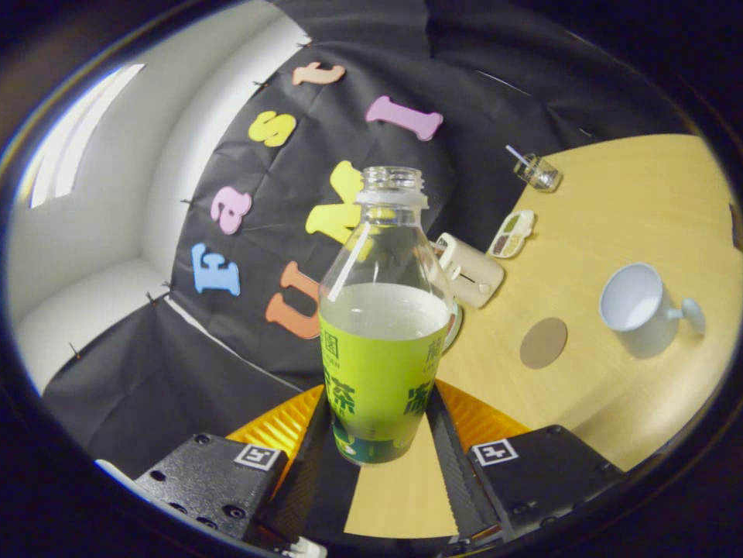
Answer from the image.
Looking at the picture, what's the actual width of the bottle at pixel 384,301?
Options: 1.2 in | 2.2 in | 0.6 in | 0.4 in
2.2 in

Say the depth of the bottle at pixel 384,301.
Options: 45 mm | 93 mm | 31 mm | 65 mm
93 mm

